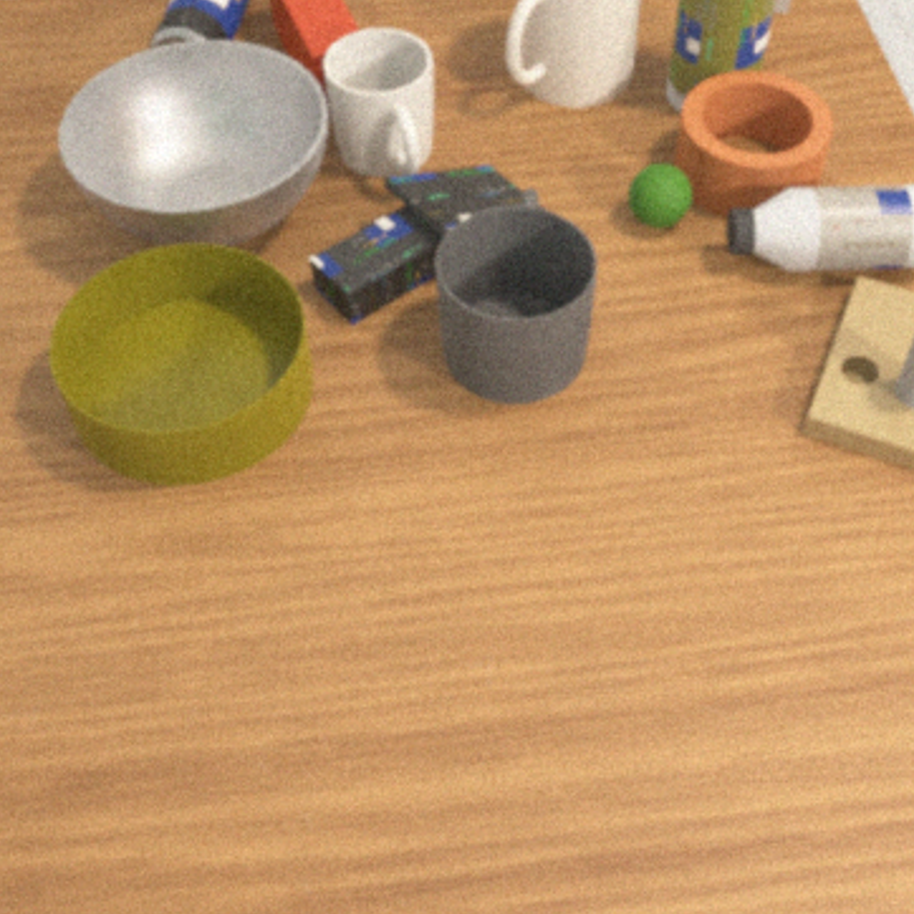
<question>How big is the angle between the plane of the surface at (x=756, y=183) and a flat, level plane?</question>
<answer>90°</answer>
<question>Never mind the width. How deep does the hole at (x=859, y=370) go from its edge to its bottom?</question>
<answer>1.4 centimeters</answer>
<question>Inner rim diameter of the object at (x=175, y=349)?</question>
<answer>14.6 centimeters</answer>
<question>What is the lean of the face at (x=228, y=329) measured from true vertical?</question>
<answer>90°</answer>
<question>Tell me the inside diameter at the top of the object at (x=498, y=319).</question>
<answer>9.1 centimeters</answer>
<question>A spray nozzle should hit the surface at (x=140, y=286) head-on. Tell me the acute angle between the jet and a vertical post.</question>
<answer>90°</answer>
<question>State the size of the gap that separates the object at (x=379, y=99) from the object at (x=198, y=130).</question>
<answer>0.8 centimeters</answer>
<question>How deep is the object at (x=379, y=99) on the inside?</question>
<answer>7.2 centimeters</answer>
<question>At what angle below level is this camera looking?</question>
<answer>54°</answer>
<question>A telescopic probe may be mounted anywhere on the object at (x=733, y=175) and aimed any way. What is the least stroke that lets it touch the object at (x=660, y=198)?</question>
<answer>1.1 centimeters</answer>
